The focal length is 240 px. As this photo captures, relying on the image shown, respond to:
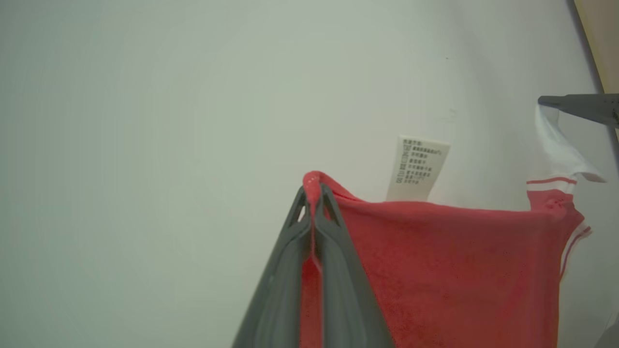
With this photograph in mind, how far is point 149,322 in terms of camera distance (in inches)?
9.39

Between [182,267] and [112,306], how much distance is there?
0.08 metres

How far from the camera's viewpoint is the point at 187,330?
0.823 ft

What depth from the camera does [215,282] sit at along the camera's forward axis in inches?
10.70

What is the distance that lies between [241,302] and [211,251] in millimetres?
74

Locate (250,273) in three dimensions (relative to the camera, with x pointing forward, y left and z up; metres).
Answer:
(0.288, 0.075, -0.111)

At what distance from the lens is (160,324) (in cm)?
24.1

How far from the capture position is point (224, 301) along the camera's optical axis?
0.885ft

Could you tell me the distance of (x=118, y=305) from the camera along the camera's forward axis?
24.0 cm

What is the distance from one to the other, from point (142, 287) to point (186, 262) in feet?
0.16

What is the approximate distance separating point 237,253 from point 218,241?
3.2 cm

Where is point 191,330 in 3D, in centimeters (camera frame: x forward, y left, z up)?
(25.3, 13.3, -16.2)

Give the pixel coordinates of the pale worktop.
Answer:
[145, 144]

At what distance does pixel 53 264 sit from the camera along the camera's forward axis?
26.1 cm

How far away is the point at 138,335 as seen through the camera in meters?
0.23
